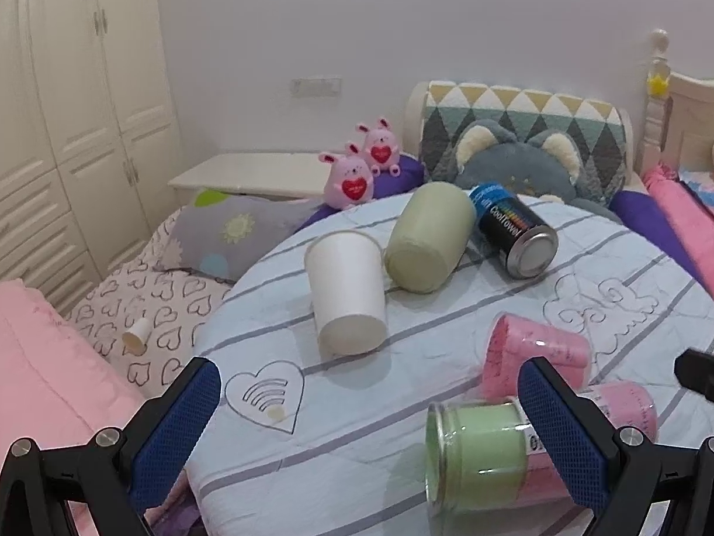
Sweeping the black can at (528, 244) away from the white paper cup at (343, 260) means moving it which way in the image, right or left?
Right.

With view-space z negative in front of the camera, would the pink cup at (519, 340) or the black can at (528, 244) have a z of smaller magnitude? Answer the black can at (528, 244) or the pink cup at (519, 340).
The pink cup.

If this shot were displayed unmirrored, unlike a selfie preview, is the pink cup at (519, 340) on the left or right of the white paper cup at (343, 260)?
Right.

